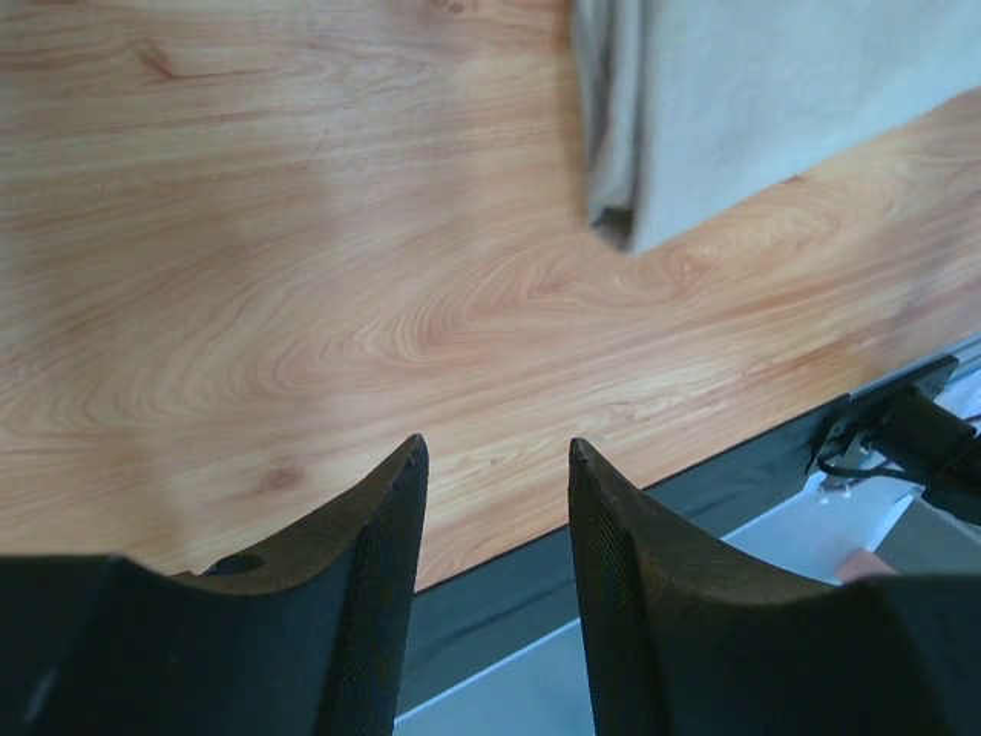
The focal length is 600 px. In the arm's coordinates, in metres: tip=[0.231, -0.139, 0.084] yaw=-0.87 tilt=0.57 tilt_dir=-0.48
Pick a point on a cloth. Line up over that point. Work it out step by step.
Cloth: pixel (716, 98)
Where the gripper would land: (379, 310)
Offset right in the image ≈ 0.110 m
Offset up in the image ≈ 0.061 m
Image right, in the arm's axes = (cos(yaw), sin(yaw)) = (cos(-0.87), sin(-0.87)) = (0.645, -0.764)
Image up, in the arm's axes = (-sin(yaw), cos(yaw)) = (0.764, 0.645)
Move = offset right * image right + offset up * image up = 0.110 * (0.645, -0.764) + 0.061 * (0.764, 0.645) = (0.118, -0.045) m
Target = tip + move = (0.231, -0.139) + (0.118, -0.045) = (0.349, -0.184) m
Length of the move = sqrt(0.118^2 + (-0.045)^2) = 0.126 m
Already lined up (within 0.02 m)? 0.126 >= 0.02, so no
